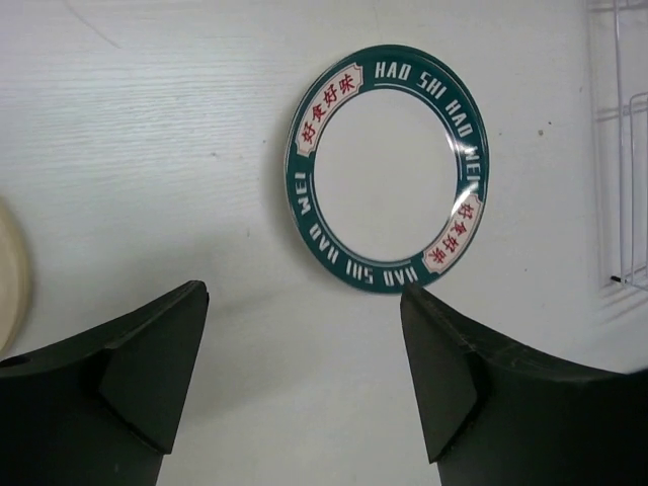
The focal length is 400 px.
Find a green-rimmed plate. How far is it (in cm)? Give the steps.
Position in the image: (390, 172)
Endpoints: (387, 46), (387, 293)
Size in the image = 293 − 46 = 247 px
Real size ≈ 18.7 cm
Depth = focal length × real size / size in the image = 400 × 18.7 / 247 = 30.3 cm
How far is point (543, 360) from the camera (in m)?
0.08
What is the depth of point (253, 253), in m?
0.29
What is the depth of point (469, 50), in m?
0.34
